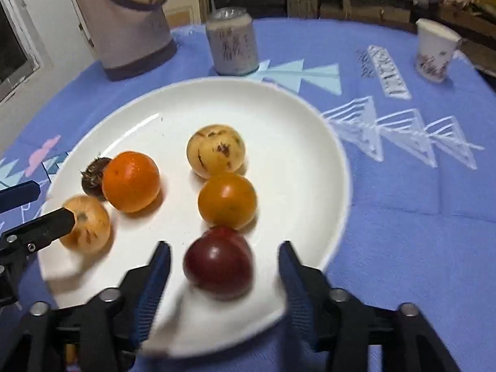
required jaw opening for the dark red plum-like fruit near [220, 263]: 35 mm
